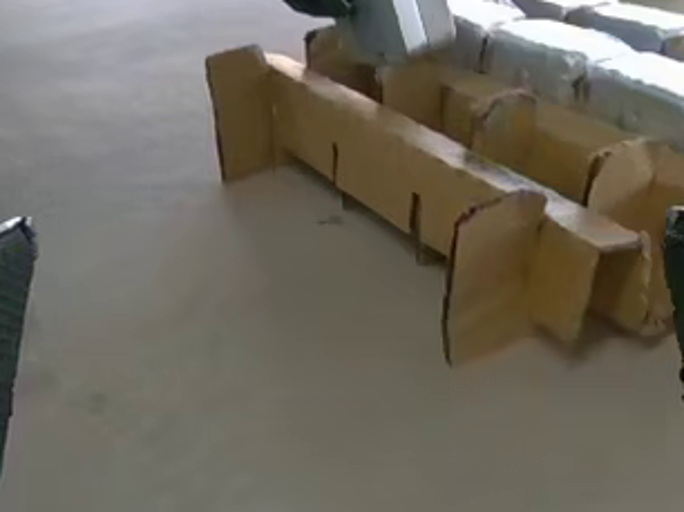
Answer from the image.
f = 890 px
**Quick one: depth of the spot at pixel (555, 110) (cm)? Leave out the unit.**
30.1

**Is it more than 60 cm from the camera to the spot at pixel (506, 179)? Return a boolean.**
false

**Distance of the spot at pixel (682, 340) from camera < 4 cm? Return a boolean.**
false

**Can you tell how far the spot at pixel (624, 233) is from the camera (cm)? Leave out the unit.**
23.5

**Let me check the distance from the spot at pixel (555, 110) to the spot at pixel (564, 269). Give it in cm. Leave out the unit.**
8.1

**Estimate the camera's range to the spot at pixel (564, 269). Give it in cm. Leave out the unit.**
24.1

